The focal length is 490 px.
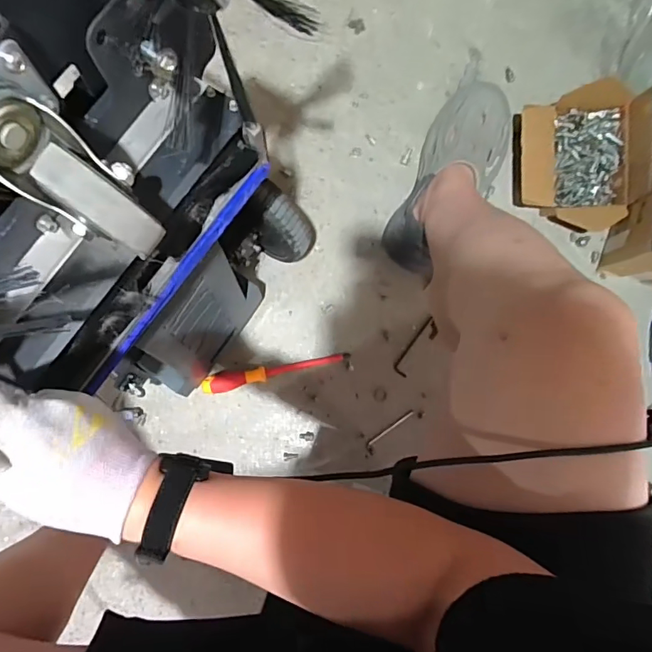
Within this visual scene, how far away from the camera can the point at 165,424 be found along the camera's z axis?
82.9cm

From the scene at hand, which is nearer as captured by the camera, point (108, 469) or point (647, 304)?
point (108, 469)

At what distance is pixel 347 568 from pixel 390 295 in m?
0.588

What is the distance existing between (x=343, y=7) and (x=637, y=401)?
2.579ft

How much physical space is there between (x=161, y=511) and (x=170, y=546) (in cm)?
2.5

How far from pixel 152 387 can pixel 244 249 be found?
0.307 meters

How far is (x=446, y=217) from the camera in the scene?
2.158 ft

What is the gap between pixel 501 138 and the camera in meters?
0.813

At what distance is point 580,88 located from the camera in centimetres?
83.1

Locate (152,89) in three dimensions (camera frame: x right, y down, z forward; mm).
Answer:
(-158, -207, 446)

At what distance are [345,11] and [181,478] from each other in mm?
835

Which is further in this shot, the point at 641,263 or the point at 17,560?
the point at 641,263

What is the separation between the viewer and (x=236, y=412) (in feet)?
2.731

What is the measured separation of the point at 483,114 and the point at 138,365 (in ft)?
2.113

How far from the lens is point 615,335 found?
1.188 ft

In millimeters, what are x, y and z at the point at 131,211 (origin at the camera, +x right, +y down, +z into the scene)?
(-137, -77, 336)

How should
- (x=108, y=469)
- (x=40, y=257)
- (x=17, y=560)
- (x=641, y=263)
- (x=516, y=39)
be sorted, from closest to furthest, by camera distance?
(x=108, y=469), (x=40, y=257), (x=17, y=560), (x=641, y=263), (x=516, y=39)

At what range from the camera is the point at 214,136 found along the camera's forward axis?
44.8 cm

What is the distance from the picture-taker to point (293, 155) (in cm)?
86.9

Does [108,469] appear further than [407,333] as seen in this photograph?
No

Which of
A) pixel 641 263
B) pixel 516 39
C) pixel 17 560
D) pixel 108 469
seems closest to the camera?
pixel 108 469

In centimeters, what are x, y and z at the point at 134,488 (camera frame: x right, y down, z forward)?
(-13.1, 11.1, 30.9)

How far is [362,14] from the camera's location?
889 mm
